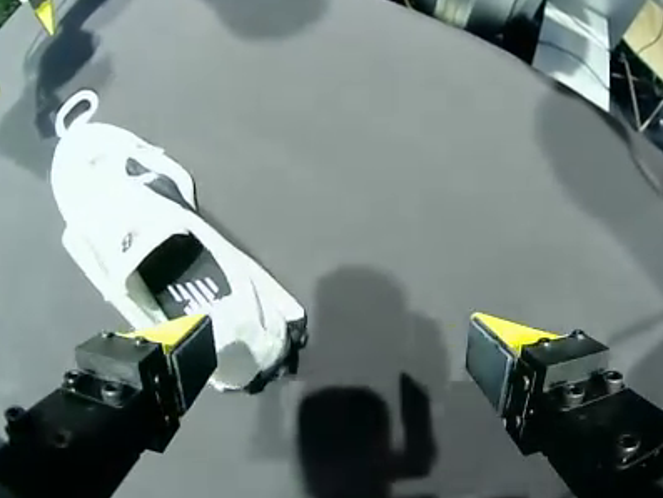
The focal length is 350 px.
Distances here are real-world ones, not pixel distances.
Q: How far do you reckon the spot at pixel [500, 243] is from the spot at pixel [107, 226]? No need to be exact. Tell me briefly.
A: Somewhere around 30 centimetres.
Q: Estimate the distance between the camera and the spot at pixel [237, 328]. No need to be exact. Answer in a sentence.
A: I'd estimate 18 centimetres.
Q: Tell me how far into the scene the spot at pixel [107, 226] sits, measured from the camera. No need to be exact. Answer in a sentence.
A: The depth is 19 centimetres.
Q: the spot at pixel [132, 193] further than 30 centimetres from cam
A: No
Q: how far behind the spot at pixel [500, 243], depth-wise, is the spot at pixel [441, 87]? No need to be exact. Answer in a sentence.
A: That's about 4 centimetres.
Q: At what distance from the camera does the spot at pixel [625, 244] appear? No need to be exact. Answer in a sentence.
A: Its depth is about 27 centimetres.
